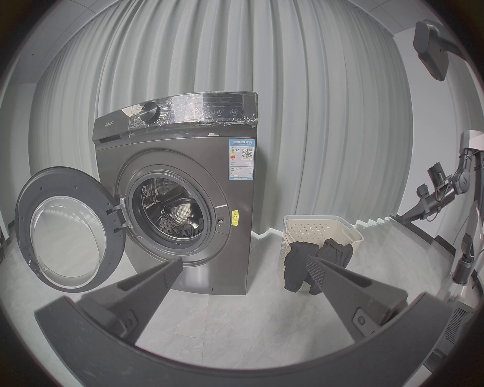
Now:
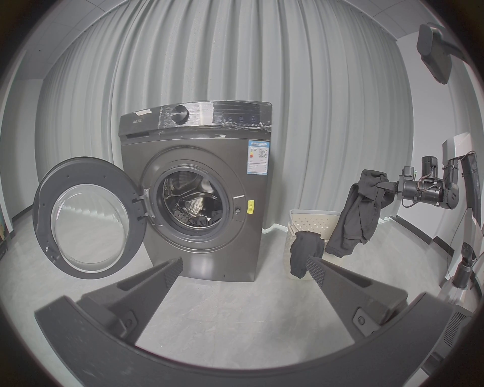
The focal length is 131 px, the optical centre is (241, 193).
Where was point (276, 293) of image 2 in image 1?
[270, 307]
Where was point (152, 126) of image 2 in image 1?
[123, 128]
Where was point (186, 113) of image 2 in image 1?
[156, 110]
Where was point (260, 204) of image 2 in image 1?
[247, 213]
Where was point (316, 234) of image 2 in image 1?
[313, 245]
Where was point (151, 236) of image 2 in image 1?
[132, 248]
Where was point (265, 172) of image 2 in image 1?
[250, 177]
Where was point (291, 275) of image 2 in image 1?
[285, 289]
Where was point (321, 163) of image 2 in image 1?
[318, 163]
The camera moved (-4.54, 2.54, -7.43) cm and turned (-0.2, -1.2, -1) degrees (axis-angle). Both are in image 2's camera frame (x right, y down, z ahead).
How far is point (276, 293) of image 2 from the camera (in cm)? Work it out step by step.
In image 1: (270, 307)
Lens distortion: too large to triangulate
Depth by eye ≈ 58.0 cm
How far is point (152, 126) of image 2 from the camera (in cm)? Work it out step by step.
In image 1: (123, 128)
Lens distortion: too large to triangulate
Depth by eye ≈ 37.1 cm
